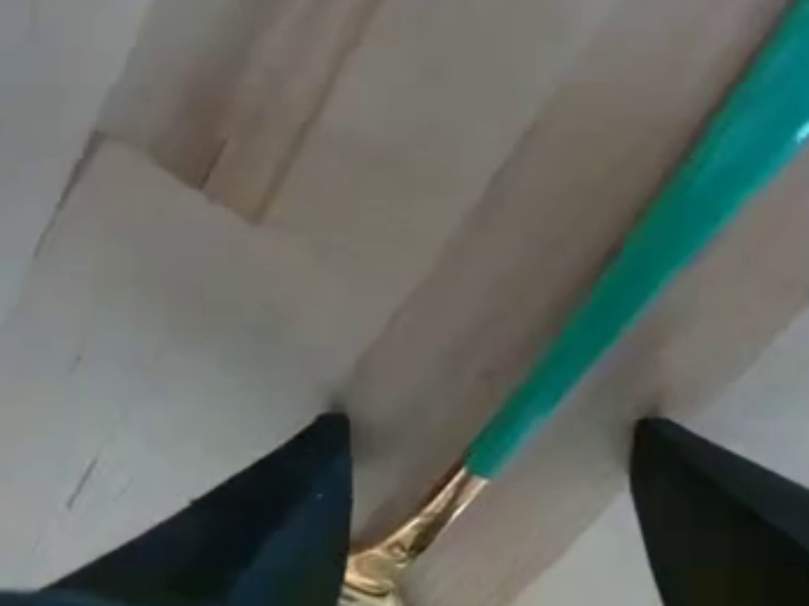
**Question:** Sliding the green strip seen at (730,154) straight sideways out of the frame, which way is the shorter trip, left or right?
**Answer:** right

**Question:** Would a gripper starting at the left edge of the image have less or more risk of hitting the green strip seen at (730,154) than one at the right edge?
**Answer:** less

